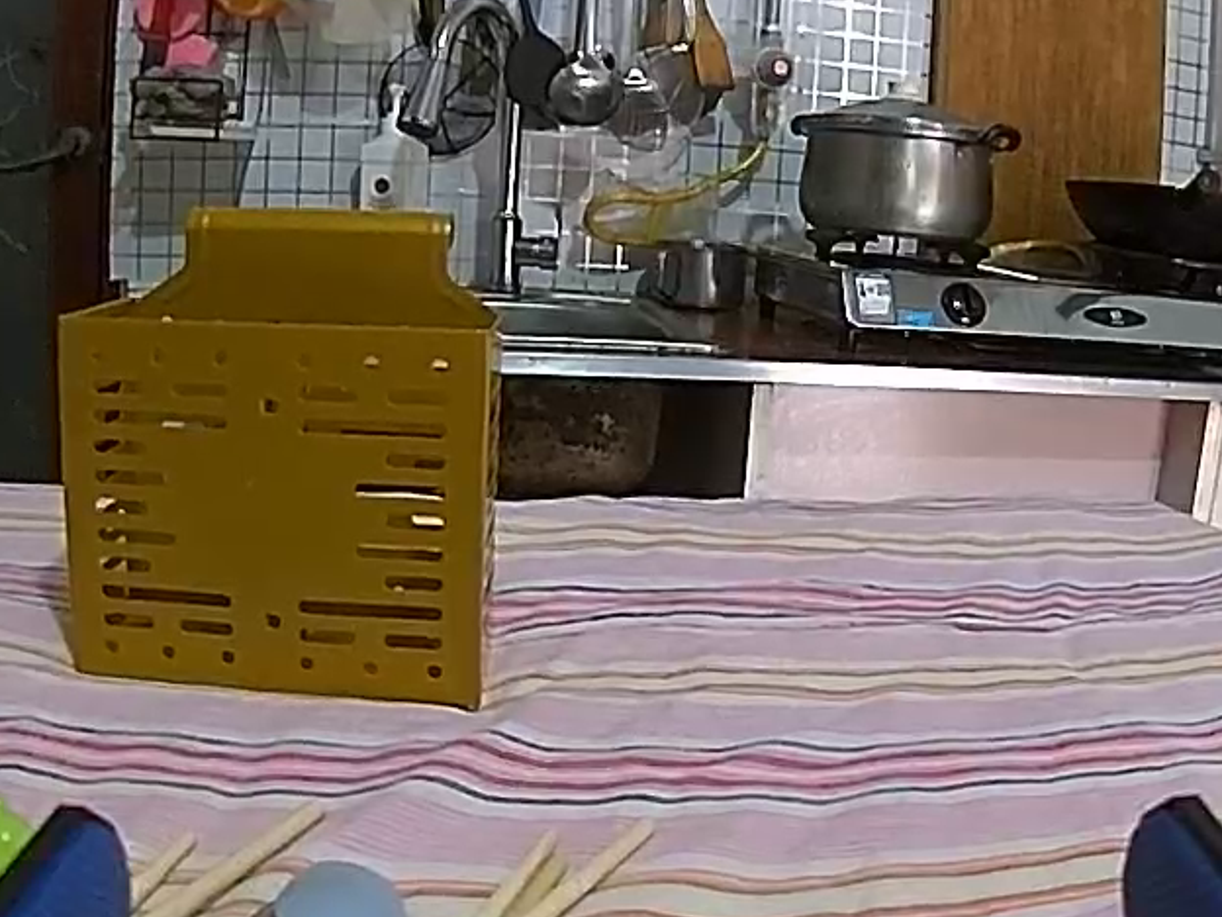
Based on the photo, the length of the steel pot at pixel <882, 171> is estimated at 232 mm.
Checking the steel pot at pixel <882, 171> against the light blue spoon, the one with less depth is the light blue spoon.
